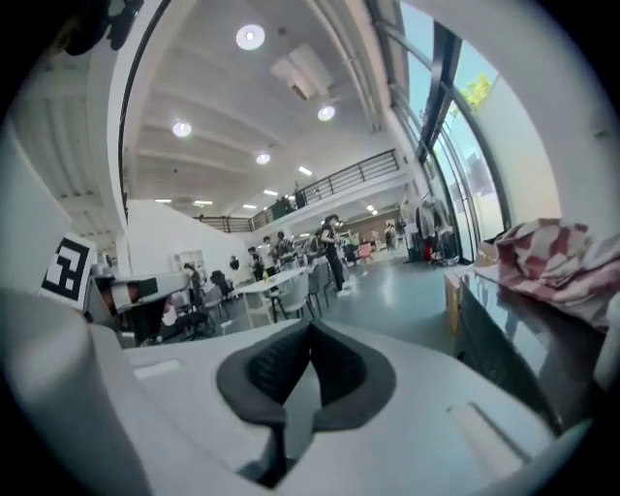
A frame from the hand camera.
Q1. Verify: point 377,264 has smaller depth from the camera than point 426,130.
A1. No

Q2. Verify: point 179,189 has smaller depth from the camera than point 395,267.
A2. No

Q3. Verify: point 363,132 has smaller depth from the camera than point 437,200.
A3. No

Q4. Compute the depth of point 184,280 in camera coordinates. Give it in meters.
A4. In this image, the depth of point 184,280 is roughly 2.62 metres.

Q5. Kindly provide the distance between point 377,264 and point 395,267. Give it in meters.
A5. The distance from point 377,264 to point 395,267 is 0.91 metres.

